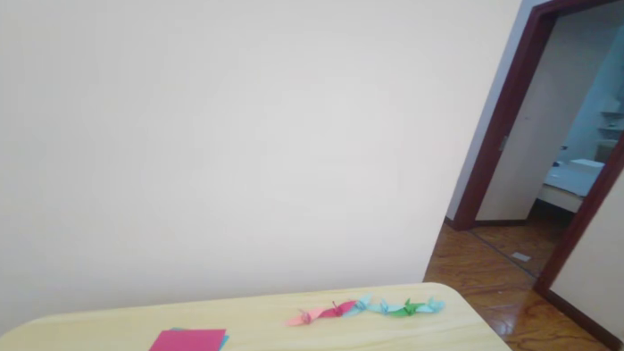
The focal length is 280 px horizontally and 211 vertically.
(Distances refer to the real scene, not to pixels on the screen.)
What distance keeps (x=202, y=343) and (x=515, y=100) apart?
7.825 ft

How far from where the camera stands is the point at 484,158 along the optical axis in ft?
6.594

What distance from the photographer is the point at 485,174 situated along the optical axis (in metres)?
2.065

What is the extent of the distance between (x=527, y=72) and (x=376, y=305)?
2.235 metres

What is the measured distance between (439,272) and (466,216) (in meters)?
0.916

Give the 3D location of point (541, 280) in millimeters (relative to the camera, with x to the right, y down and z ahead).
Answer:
(1323, 802, 1441)

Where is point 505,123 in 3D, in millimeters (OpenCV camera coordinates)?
(1418, -506, 1899)

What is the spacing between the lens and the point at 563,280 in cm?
128.7

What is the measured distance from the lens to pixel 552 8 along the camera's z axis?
1.543 metres

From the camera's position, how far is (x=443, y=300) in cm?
53.6

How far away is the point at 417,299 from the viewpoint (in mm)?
536

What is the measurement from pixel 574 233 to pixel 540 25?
1.683m

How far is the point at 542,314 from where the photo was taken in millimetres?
1235

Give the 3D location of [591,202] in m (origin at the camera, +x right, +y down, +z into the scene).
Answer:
(1.402, 0.182, 1.232)

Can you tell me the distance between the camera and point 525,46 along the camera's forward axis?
1669mm

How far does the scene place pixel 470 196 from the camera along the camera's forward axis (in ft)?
7.080
